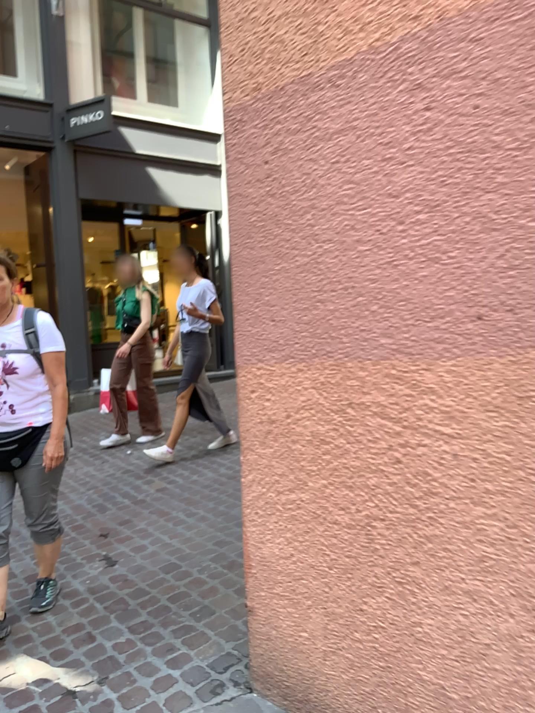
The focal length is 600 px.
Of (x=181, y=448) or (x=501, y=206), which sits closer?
(x=501, y=206)

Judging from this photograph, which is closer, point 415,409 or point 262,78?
point 415,409

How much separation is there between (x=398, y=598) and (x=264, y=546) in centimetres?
47

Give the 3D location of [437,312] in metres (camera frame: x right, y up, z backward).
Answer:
(0.39, 0.10, -1.38)

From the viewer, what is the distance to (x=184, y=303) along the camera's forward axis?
4781mm

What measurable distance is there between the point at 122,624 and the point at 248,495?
0.96 m

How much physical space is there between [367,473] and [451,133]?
85cm

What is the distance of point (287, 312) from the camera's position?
1.70 m

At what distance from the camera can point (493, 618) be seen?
1355 mm

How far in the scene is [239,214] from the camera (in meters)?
1.78

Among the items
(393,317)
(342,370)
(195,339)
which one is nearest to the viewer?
(393,317)

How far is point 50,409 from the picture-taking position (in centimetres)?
243

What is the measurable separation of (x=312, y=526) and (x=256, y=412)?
371mm

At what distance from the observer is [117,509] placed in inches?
145

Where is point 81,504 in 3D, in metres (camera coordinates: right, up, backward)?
(-1.20, -0.96, -3.83)

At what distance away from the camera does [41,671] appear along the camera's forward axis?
2.13 m

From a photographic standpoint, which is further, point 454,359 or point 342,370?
point 342,370

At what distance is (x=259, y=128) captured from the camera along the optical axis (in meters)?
1.70

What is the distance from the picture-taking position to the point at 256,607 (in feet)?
6.20

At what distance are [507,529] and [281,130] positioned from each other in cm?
116

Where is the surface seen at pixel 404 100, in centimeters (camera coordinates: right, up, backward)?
(32, 59, -139)

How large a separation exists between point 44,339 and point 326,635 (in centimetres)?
154

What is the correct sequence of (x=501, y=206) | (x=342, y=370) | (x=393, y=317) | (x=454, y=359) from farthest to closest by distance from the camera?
(x=342, y=370), (x=393, y=317), (x=454, y=359), (x=501, y=206)
